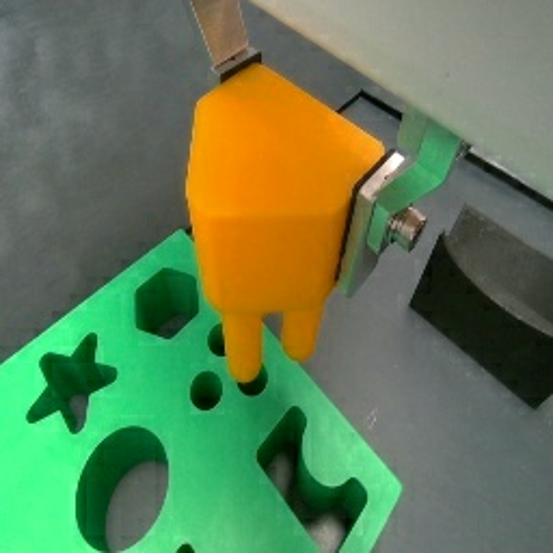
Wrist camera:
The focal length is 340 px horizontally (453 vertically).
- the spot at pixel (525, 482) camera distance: 256 millimeters
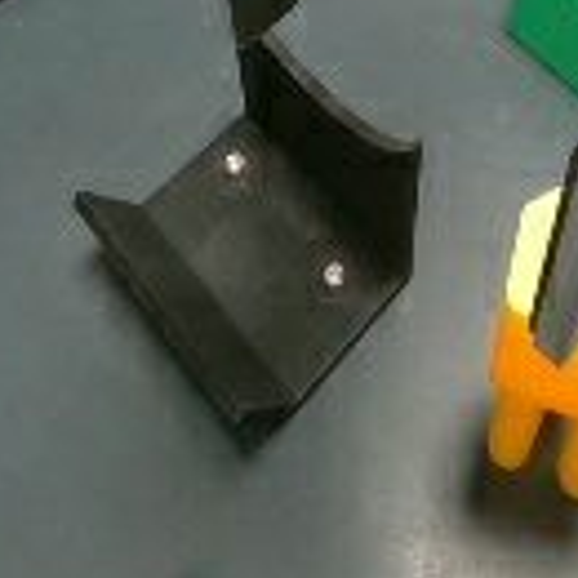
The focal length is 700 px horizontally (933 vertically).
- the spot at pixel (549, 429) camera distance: 299 millimeters
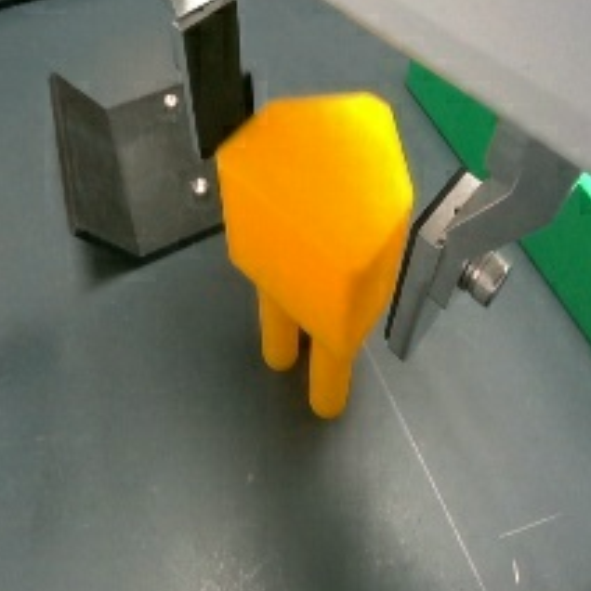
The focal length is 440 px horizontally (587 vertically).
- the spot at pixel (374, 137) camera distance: 154 millimeters
